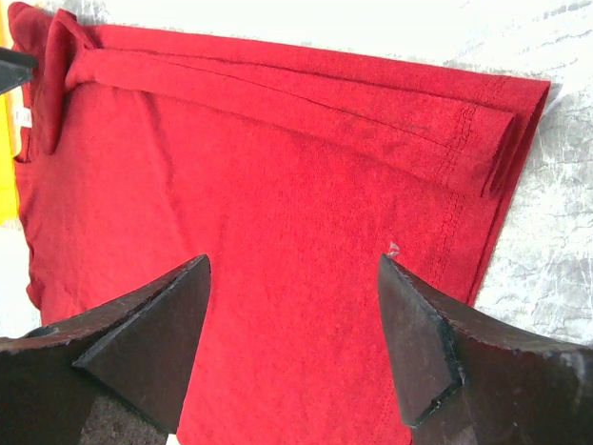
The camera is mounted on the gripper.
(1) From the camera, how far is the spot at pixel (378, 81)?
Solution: Relative to the camera, the spot at pixel (378, 81) sits at a depth of 217 millimetres.
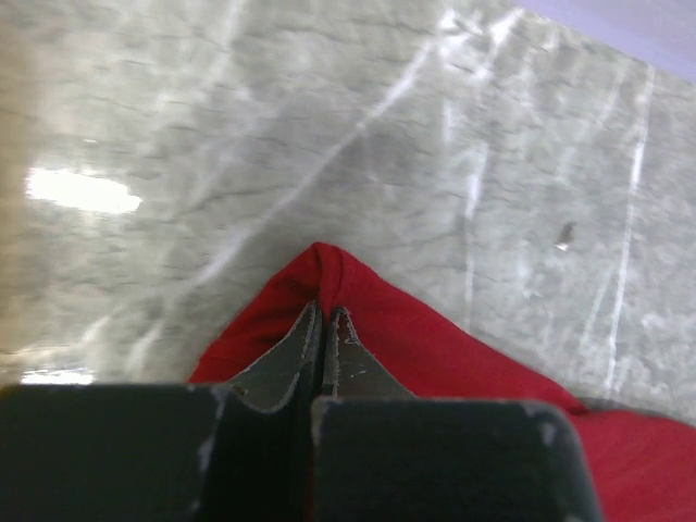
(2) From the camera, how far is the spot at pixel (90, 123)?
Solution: Relative to the camera, the spot at pixel (90, 123) sits at a depth of 127 millimetres.
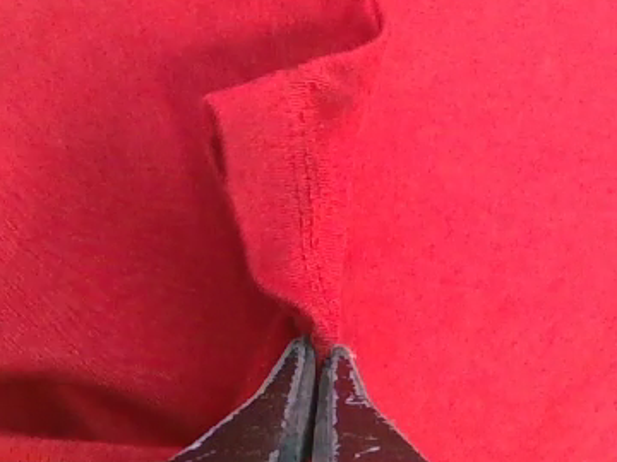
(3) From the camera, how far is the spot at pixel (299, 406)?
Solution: Relative to the camera, the spot at pixel (299, 406) sits at a depth of 105 millimetres.
